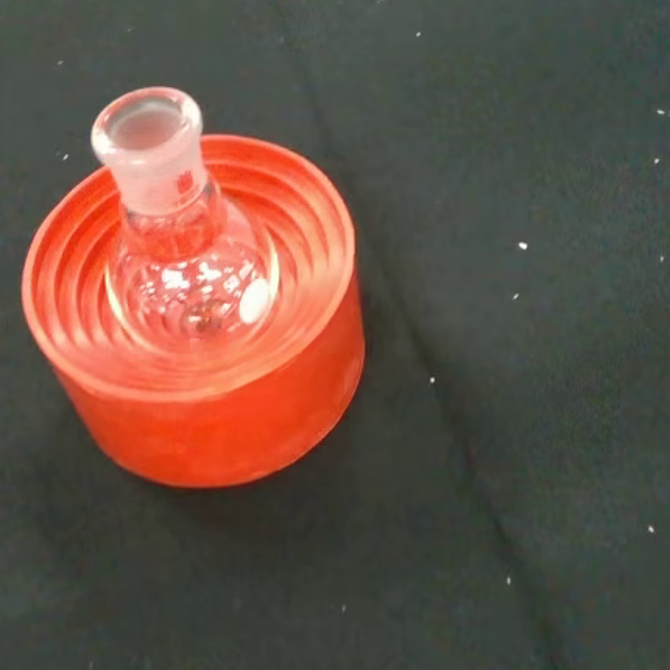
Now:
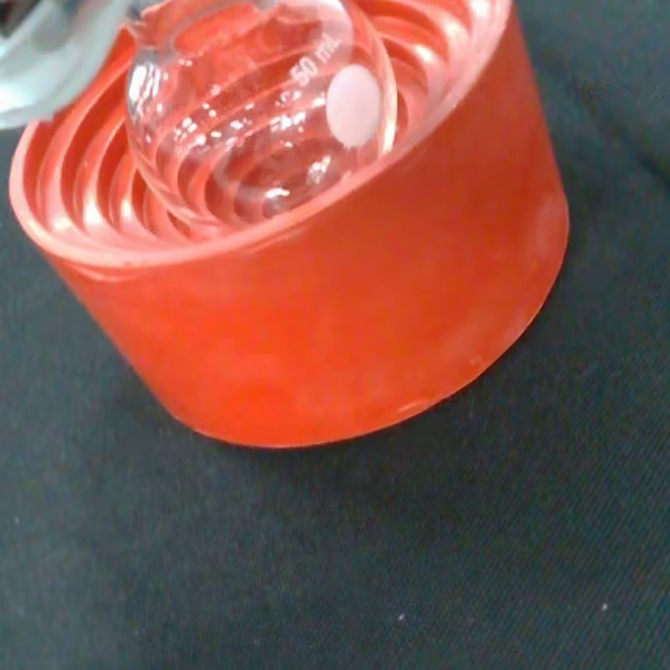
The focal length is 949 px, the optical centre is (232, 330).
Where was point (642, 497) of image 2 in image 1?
[373, 549]
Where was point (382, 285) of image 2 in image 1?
[257, 421]
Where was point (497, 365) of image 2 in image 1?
[309, 452]
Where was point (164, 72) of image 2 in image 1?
[142, 257]
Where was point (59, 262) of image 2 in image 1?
[63, 374]
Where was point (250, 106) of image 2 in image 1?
[190, 285]
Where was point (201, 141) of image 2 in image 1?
[157, 298]
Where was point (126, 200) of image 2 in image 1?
[93, 311]
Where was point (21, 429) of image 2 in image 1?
out of view
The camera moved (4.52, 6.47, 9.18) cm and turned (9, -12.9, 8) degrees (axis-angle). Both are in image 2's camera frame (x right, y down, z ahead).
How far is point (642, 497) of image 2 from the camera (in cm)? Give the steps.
In image 1: (373, 549)
Lens distortion: small
Corrected for the turn = (373, 549) rotated by (-9, 12.9, -8) degrees = (661, 694)
Disparity in y = 694 - 497 = 197 px
Pixels from centre = 694 - 330 = 364 px
Depth = (focal length * move down - pixels from centre * move ahead) / disparity = (949 * 6.47 - 364 * 9.18) / 197 = (6140.03 - 3341.52) / 197 = 2798.51 / 197 = 14.2 cm
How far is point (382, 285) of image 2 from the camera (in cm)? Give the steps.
In image 1: (257, 421)
Lens distortion: small
Corrected for the turn = (257, 421) rotated by (-9, 12.9, -8) degrees = (504, 561)
Disparity in y = 561 - 285 = 276 px
Pixels from centre = 561 - 330 = 231 px
Depth = (focal length * move down - pixels from centre * move ahead) / disparity = (949 * 6.47 - 231 * 9.18) / 276 = (6140.03 - 2120.58) / 276 = 4019.45 / 276 = 14.6 cm
